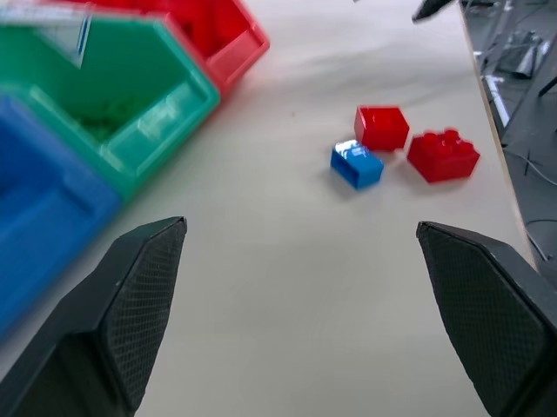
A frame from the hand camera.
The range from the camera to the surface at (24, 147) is sixteen centimetres.
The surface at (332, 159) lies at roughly twenty-four centimetres from the camera.
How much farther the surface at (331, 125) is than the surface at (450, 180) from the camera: five centimetres.
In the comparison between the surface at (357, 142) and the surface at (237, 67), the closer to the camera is the surface at (357, 142).
